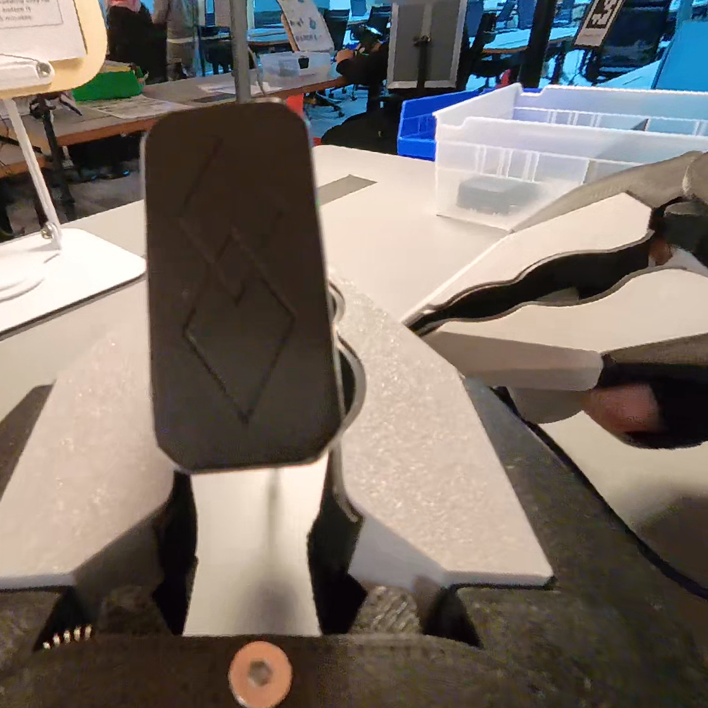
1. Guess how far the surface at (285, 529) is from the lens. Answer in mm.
229 millimetres
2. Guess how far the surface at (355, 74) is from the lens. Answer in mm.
2319 millimetres
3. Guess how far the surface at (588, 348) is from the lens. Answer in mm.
158 millimetres
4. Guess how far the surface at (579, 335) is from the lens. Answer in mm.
162 millimetres
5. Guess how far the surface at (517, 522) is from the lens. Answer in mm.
76 millimetres
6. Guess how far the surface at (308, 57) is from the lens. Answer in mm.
2429 millimetres
